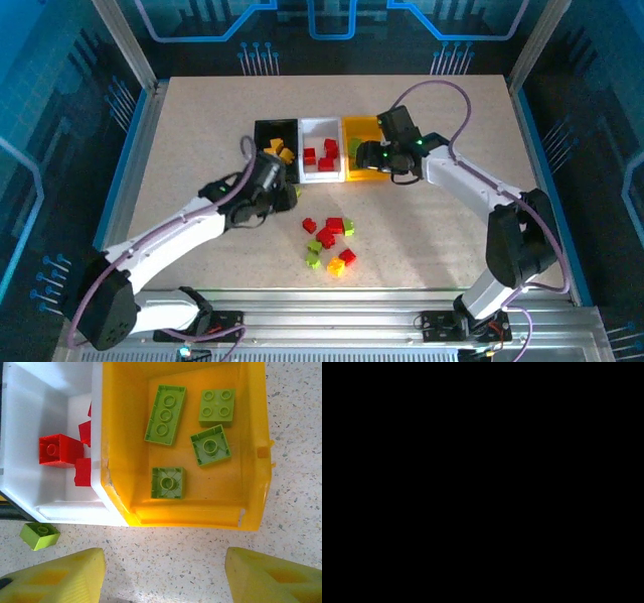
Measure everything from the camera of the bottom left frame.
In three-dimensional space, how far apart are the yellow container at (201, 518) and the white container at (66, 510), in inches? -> About 5.6 inches, straight-line.
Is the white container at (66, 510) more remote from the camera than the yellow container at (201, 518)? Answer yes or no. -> yes
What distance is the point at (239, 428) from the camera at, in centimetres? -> Roughly 19.2 centimetres.
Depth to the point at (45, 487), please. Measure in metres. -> 0.234 metres.
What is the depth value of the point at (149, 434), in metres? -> That's 0.216 metres.
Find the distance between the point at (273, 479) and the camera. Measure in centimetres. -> It's roughly 18.7 centimetres from the lens.
